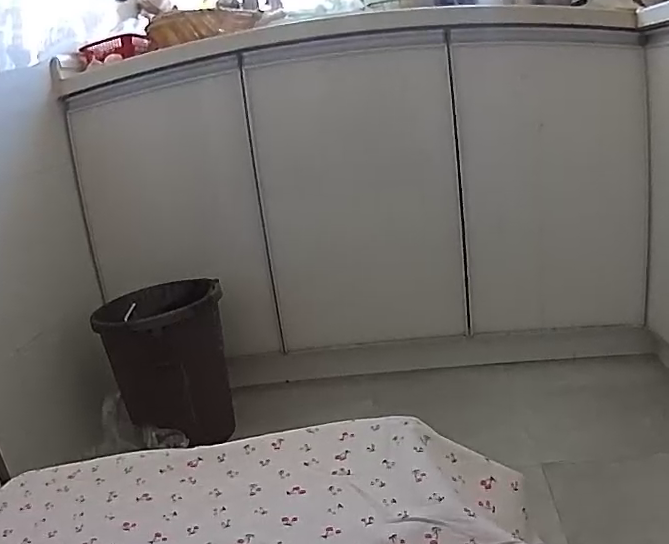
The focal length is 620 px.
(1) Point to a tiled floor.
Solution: (654,511)
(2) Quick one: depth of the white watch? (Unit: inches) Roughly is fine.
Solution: This photo doesn't show any white watch.
